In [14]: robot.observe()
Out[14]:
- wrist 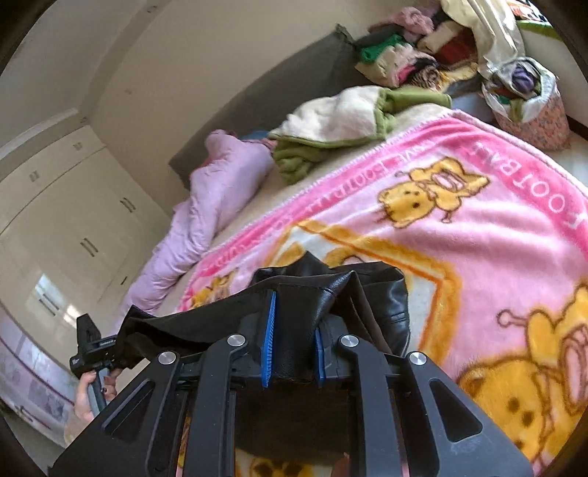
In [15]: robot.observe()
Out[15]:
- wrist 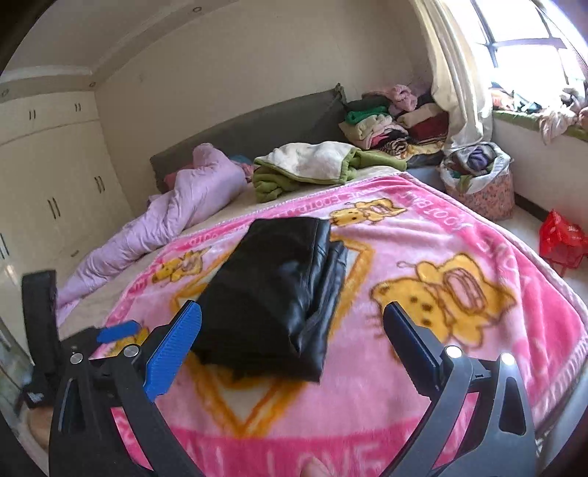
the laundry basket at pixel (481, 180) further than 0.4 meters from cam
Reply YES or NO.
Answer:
YES
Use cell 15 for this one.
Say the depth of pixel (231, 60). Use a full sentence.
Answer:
The distance between the lens and pixel (231, 60) is 1.76 meters.
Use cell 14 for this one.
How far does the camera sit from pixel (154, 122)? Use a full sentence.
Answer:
The z-distance from the camera to pixel (154, 122) is 1.94 meters.
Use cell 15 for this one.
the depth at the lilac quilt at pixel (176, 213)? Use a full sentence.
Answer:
Measured from the camera, the lilac quilt at pixel (176, 213) is 1.01 meters away.
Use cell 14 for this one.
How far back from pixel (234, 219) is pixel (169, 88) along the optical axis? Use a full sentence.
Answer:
Relative to the camera, pixel (169, 88) is deeper than pixel (234, 219) by 0.66 meters.
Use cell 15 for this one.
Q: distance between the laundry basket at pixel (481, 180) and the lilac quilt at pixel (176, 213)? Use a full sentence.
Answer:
Going straight from the laundry basket at pixel (481, 180) to the lilac quilt at pixel (176, 213) covers 1.74 meters.
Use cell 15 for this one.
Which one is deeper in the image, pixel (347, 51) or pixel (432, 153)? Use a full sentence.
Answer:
Comparing pixel (432, 153) with pixel (347, 51), the object at greater depth is pixel (347, 51).
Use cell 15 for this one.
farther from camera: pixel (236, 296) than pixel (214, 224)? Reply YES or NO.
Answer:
NO
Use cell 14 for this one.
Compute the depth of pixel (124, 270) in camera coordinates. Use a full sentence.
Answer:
Pixel (124, 270) lies at roughly 1.94 meters from the camera.
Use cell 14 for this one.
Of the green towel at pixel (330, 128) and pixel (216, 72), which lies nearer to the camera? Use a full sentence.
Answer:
Of the green towel at pixel (330, 128) and pixel (216, 72), the shallower in depth is the green towel at pixel (330, 128).
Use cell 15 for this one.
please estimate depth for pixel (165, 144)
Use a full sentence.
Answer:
From where the picture was taken, pixel (165, 144) is about 2.15 meters away.
